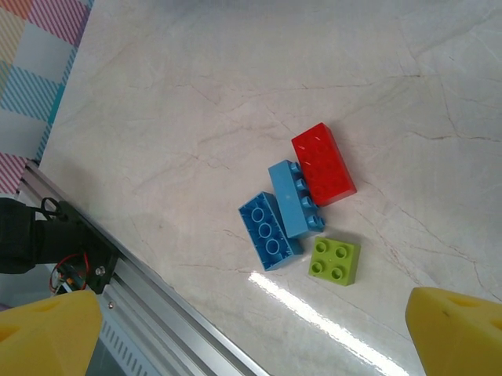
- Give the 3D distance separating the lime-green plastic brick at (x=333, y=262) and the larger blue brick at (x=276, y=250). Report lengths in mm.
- 54 millimeters
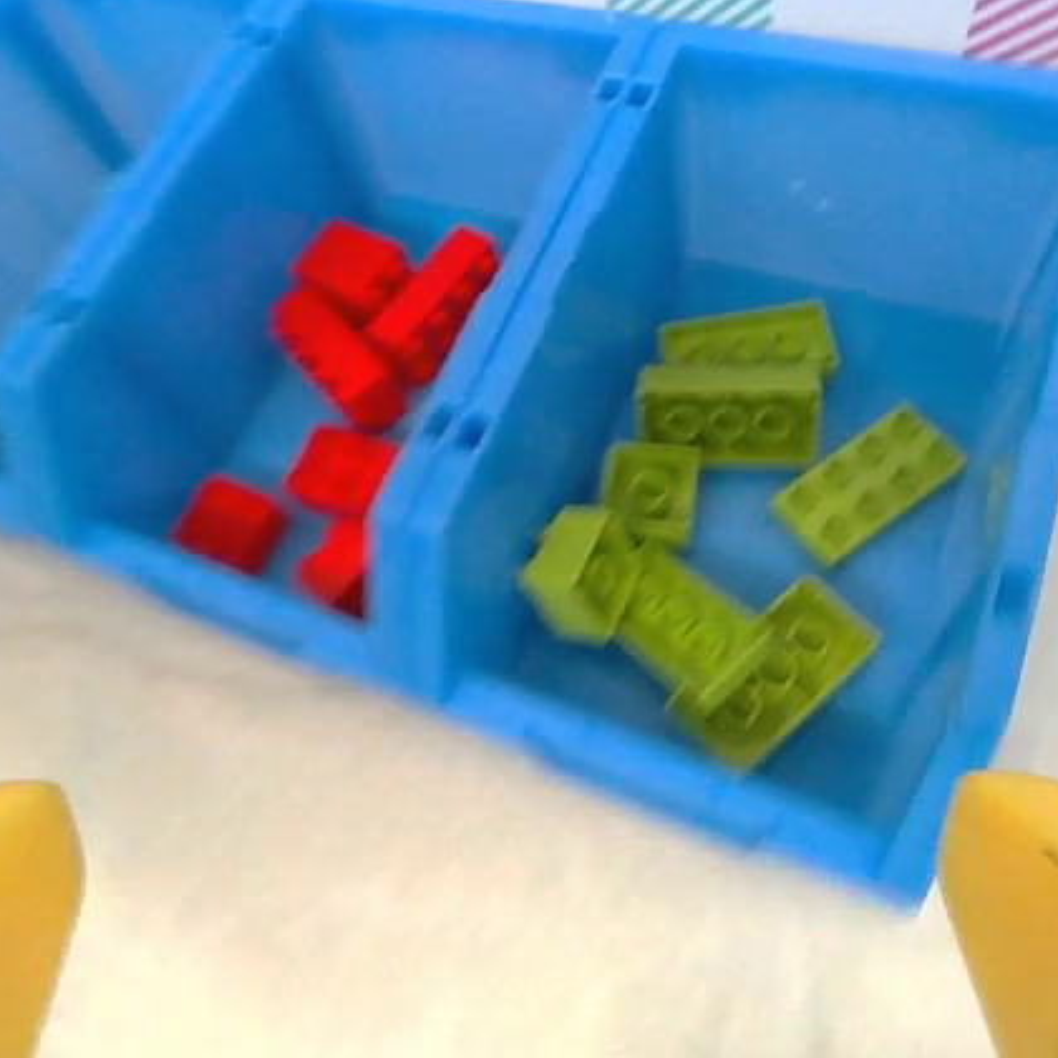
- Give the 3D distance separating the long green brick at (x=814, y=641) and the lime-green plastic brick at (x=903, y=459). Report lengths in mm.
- 79 millimeters
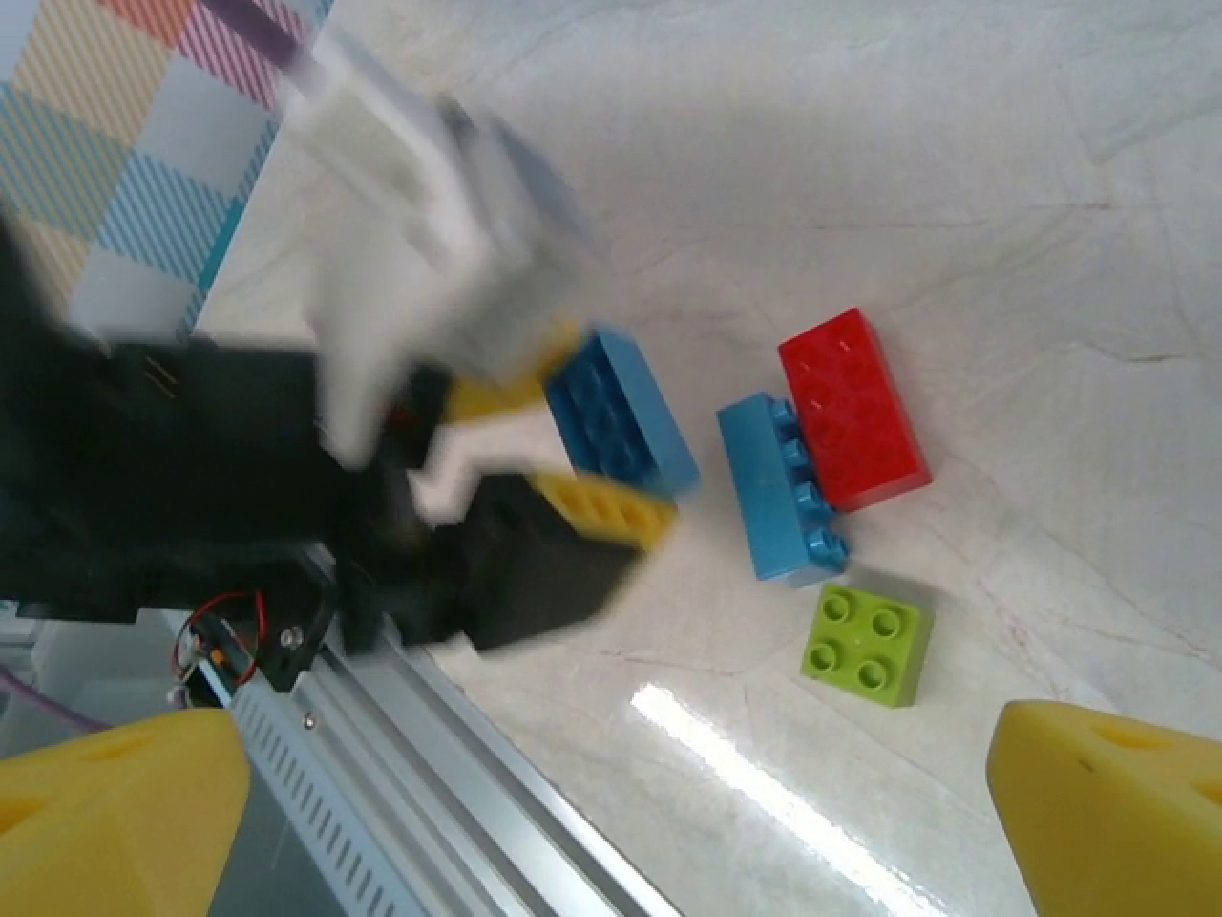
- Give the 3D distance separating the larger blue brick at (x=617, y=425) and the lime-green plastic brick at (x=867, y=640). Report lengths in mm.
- 103 millimeters
